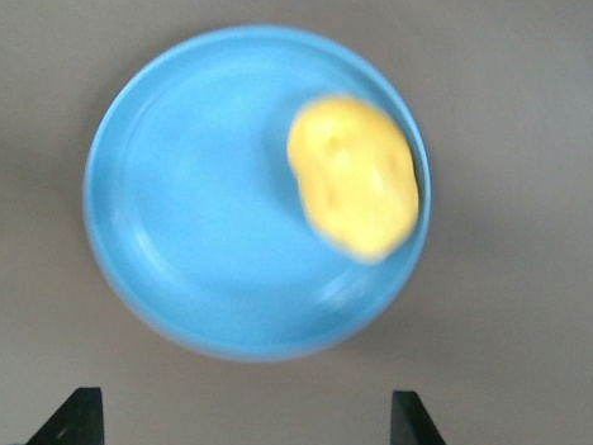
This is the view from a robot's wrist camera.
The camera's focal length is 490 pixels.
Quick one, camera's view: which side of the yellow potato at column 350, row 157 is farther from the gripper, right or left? right
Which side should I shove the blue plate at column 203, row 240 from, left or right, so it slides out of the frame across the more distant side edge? left
